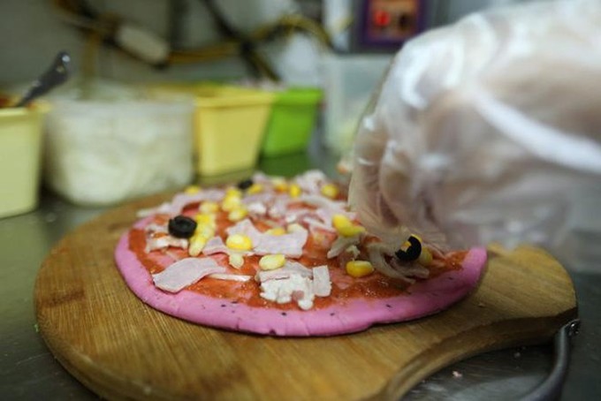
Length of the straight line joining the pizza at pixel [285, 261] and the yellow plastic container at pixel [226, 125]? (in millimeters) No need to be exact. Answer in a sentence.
Measured in 3D, the distance from the pizza at pixel [285, 261] to the yellow plastic container at pixel [226, 125] is 299 millimeters.
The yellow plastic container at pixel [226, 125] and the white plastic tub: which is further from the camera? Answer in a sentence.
Measured from the camera, the farther of the yellow plastic container at pixel [226, 125] and the white plastic tub is the yellow plastic container.
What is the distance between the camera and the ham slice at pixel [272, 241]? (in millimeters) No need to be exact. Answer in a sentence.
From where the picture was taken, the ham slice at pixel [272, 241] is about 515 millimeters away.
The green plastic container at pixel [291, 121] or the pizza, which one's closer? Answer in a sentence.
When the pizza and the green plastic container at pixel [291, 121] are compared by distance to the camera, the closer is the pizza.
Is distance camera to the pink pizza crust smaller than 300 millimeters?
no
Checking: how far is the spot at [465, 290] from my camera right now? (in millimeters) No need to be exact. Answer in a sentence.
In this image, the depth of the spot at [465, 290] is roughly 473 millimeters.
